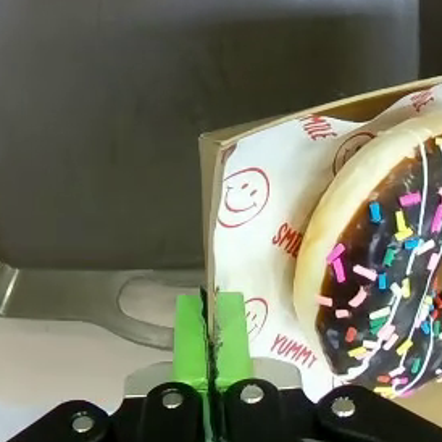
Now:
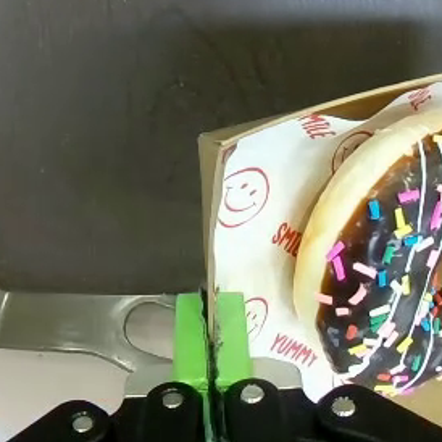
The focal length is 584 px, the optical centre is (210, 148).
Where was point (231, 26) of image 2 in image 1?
[198, 38]
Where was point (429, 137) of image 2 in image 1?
moved
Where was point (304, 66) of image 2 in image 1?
[260, 71]
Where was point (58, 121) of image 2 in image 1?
[59, 120]
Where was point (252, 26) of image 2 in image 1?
[216, 38]
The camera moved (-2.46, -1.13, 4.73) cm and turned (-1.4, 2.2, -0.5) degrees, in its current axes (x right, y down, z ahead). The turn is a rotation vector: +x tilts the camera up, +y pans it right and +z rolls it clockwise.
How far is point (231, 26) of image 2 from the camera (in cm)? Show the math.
Same point in image 1: (198, 38)
Lens distortion: small
Corrected for the turn = (198, 38) rotated by (1.4, -2.2, 0.5) degrees = (176, 23)
Parallax in x = 176 - 231 = -55 px
Pixels from centre = 176 - 210 = -34 px
Depth = (focal length * move right - pixels from centre * move ahead) / parallax = (584 * (-2.46) - (-34) * 4.73) / (-55) = (-1436.64 - (-160.82)) / (-55) = -1275.82 / (-55) = 23.2 cm
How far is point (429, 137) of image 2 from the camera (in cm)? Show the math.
Same point in image 1: it moved, so can't triangulate
Depth by eye ~ 15.0 cm
